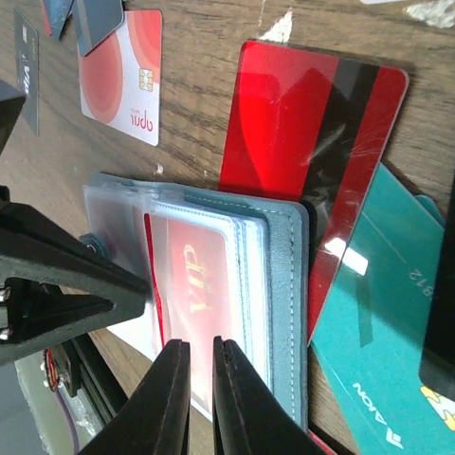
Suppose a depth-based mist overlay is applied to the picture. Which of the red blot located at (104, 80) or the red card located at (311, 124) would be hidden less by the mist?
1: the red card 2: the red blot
1
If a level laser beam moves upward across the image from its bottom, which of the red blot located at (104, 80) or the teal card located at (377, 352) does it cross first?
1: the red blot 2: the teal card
2
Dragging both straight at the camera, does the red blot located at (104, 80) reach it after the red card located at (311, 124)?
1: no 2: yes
2
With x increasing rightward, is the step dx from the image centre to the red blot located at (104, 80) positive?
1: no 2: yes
1
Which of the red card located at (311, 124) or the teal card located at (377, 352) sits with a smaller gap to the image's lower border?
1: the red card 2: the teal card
2
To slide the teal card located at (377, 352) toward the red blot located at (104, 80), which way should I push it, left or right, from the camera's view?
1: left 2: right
1
